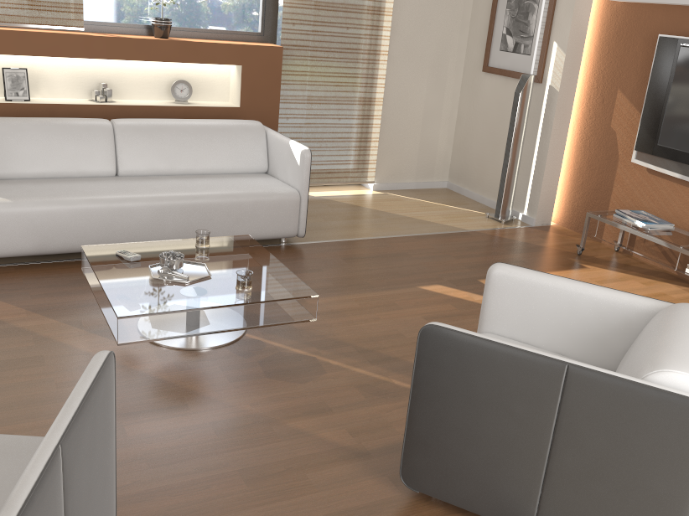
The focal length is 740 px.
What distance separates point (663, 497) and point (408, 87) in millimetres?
4849

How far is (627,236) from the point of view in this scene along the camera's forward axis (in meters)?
5.27

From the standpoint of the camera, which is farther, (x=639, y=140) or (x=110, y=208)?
(x=639, y=140)

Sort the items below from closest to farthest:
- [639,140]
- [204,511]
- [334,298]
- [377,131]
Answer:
1. [204,511]
2. [334,298]
3. [639,140]
4. [377,131]

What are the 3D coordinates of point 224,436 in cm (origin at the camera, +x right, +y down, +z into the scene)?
(-45, 67, 279)

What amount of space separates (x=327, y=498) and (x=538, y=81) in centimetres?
424

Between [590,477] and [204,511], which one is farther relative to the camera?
[204,511]

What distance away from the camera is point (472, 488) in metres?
2.40

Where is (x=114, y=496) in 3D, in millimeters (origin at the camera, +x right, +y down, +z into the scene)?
(-654, 677, 2116)

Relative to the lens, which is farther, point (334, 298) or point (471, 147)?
point (471, 147)

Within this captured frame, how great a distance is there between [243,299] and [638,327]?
1.62 m

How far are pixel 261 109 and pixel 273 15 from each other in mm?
784

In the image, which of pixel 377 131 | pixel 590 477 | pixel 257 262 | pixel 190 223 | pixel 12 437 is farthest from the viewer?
pixel 377 131

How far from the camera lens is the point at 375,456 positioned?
2760 millimetres

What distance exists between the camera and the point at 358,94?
20.4ft

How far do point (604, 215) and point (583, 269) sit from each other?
409 millimetres

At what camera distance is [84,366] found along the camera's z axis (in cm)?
319

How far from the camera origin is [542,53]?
572cm

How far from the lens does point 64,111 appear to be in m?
5.12

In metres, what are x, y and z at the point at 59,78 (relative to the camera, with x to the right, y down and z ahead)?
(-2.03, -1.28, 5.26)

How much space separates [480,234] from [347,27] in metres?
2.00

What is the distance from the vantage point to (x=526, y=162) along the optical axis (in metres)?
6.01

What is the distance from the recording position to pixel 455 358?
2.31m
